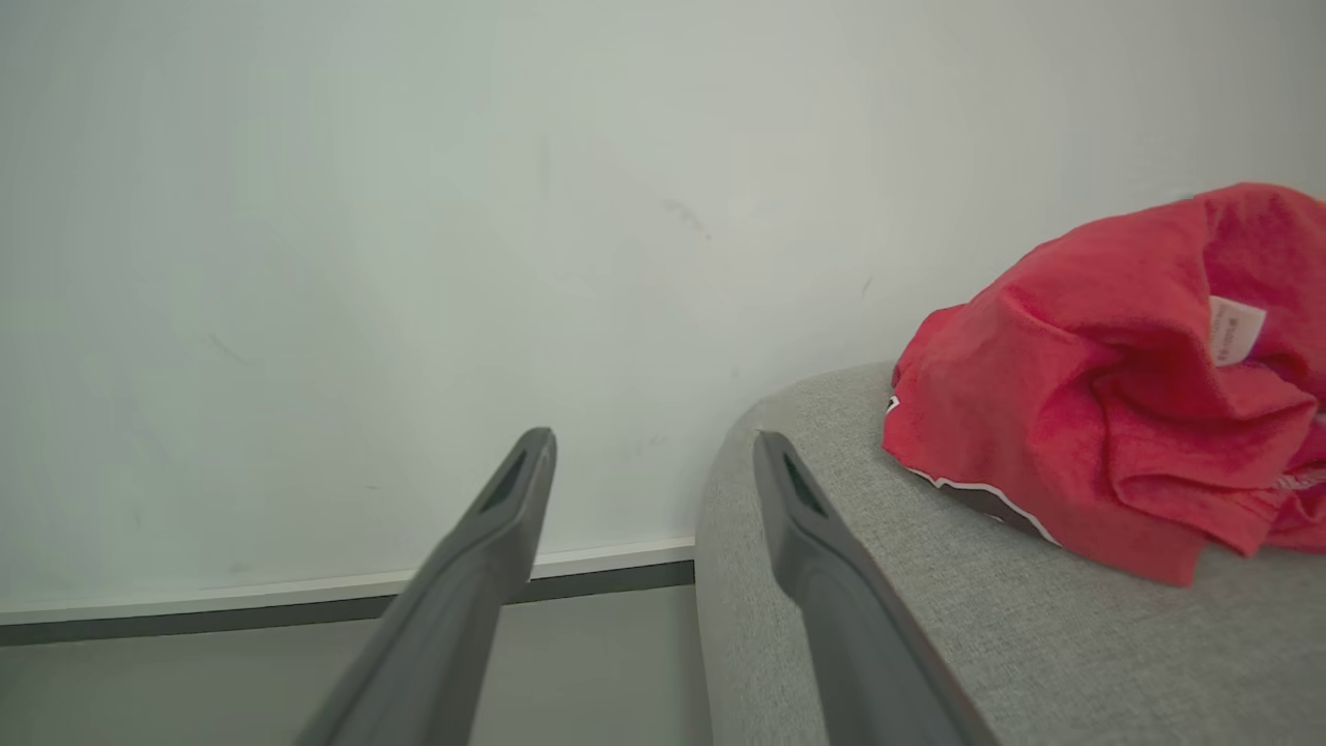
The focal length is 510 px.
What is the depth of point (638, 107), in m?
0.38
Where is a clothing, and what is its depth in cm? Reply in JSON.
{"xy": [1089, 407], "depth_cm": 16.3}
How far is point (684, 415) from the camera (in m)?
0.51
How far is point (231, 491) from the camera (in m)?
0.53
